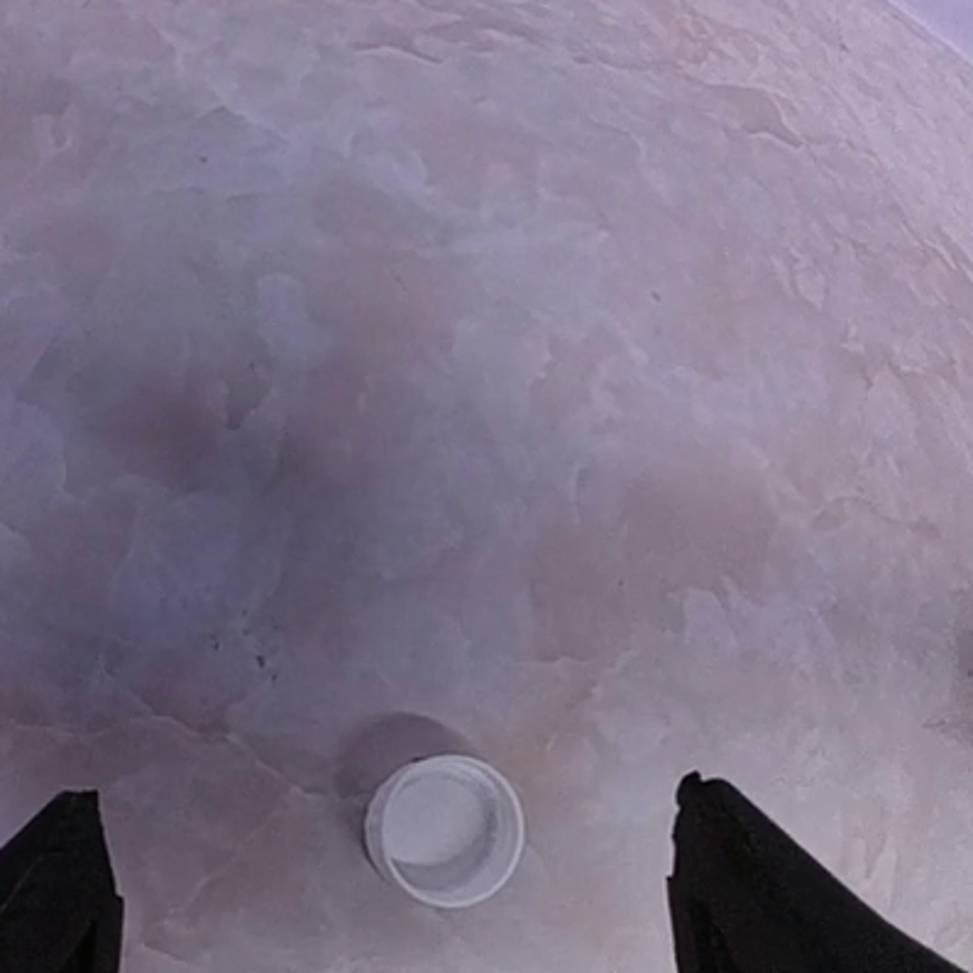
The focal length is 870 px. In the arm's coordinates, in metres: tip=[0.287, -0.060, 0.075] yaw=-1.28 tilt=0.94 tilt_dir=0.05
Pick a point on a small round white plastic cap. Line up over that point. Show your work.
Small round white plastic cap: at (446, 829)
Going straight down, the gripper lands at: (280, 818)
Gap right in the image ≈ 0.034 m
Gap up in the image ≈ -0.003 m
Image right, in the arm's axes = (cos(yaw), sin(yaw)) = (cos(-1.28), sin(-1.28)) = (0.287, -0.958)
Image up, in the arm's axes = (-sin(yaw), cos(yaw)) = (0.958, 0.287)
Move = gap right × image right + gap up × image up = 0.034 × (0.287, -0.958) + (-0.003) × (0.958, 0.287) = (0.007, -0.033) m
New position = tip + move = (0.287, -0.060) + (0.007, -0.033) = (0.294, -0.093) m
Length of the move = √(0.007² + (-0.033)²) = 0.034 m
Lined up to begin with (within 0.02 m)? 0.034 ≥ 0.02, so no
